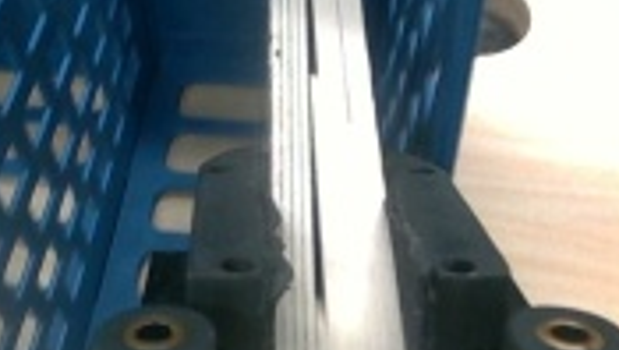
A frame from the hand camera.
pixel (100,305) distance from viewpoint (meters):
0.223
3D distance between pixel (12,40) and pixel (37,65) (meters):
0.014
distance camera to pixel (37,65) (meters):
0.184
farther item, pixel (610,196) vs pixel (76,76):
pixel (610,196)
